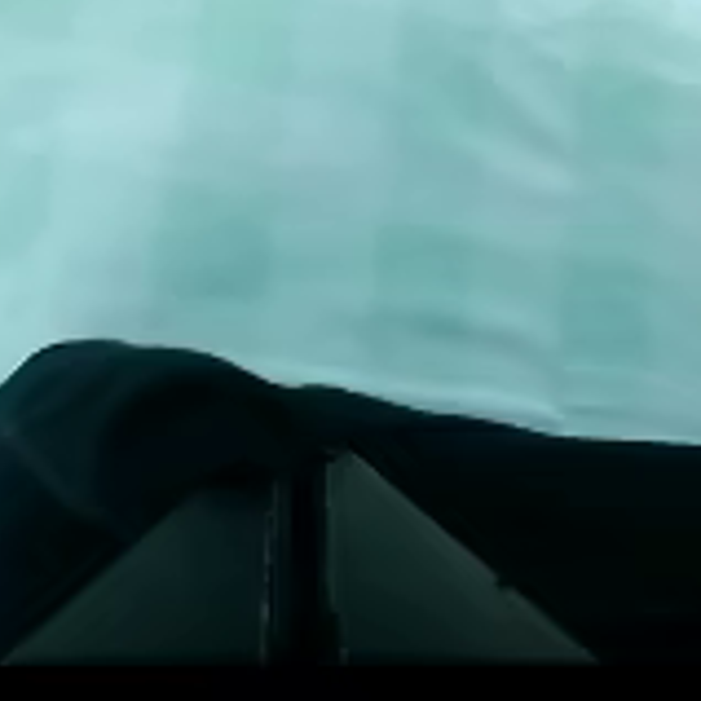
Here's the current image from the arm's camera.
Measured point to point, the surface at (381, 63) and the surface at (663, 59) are 5 inches apart.
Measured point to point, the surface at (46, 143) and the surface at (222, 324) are 3 inches apart.
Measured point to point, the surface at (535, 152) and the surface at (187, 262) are 6 inches apart.
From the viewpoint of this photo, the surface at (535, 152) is 16 inches away.
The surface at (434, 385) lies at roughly 15 inches from the camera.
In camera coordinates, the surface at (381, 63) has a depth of 16 inches.
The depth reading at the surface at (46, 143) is 14 inches.
